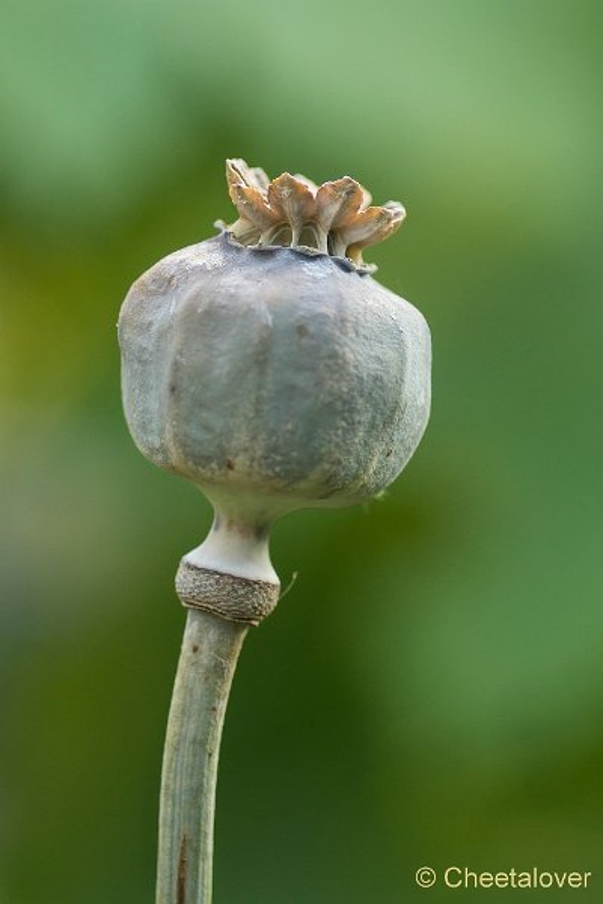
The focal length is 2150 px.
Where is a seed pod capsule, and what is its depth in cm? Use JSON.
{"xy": [273, 372], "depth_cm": 26.7}
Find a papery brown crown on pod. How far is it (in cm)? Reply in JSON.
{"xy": [308, 213], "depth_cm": 27.9}
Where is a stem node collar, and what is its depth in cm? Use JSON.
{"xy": [226, 594], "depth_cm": 28.3}
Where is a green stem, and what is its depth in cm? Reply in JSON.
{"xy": [193, 757], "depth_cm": 28.1}
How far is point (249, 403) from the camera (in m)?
0.268
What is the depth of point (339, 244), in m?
0.283
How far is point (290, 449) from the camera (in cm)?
27.0
